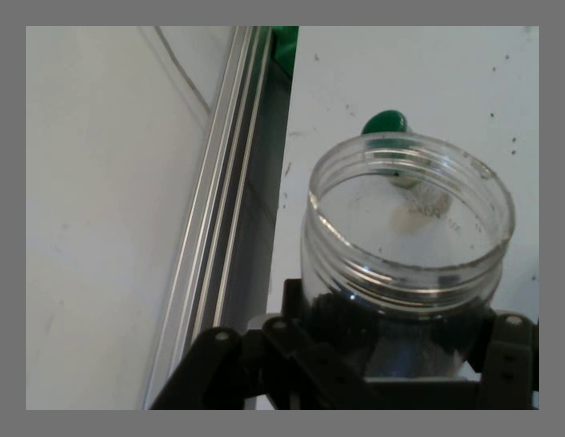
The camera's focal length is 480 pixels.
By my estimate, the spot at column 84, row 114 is sixty-four centimetres from the camera.
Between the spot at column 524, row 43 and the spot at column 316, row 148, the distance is twenty-three centimetres.
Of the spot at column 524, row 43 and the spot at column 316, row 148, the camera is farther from the spot at column 316, row 148.
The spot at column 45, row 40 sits sixty-two centimetres from the camera.
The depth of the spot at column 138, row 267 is sixty-three centimetres.
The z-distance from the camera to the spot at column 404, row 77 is fifty-three centimetres.
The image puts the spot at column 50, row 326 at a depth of fifty-three centimetres.
